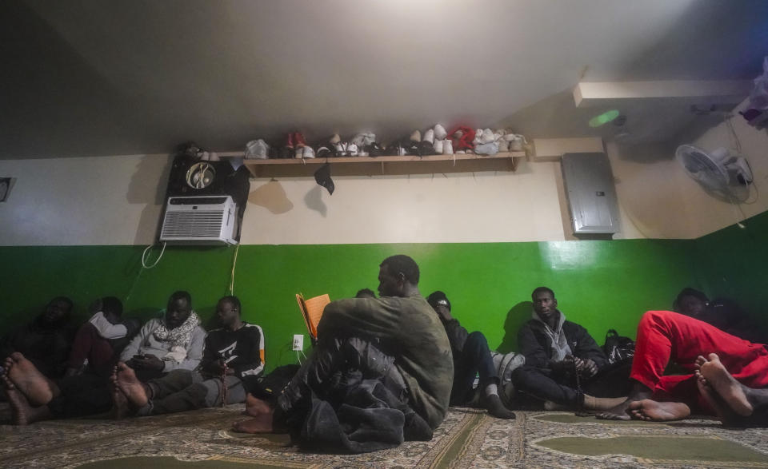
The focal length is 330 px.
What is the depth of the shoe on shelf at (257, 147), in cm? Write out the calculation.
Edge pixels: (244, 149), (269, 149)
Physical size ≈ 28.2 cm
Apparent size = 269 - 244 = 25 px
Depth = focal length * physical size / apparent size = 330 * 28.2 / 25 = 372.2 cm
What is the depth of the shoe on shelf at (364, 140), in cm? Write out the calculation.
Edge pixels: (351, 140), (376, 138)
Physical size ≈ 28.3 cm
Apparent size = sqrt((376 - 351)^2 + (140 - 138)^2) = 25 px
Depth = focal length * physical size / apparent size = 330 * 28.3 / 25 = 373.6 cm
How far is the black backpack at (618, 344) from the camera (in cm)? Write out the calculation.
Edge pixels: (613, 328), (613, 364)
Physical size ≈ 31.7 cm
Apparent size = 364 - 328 = 36 px
Depth = focal length * physical size / apparent size = 330 * 31.7 / 36 = 290.6 cm
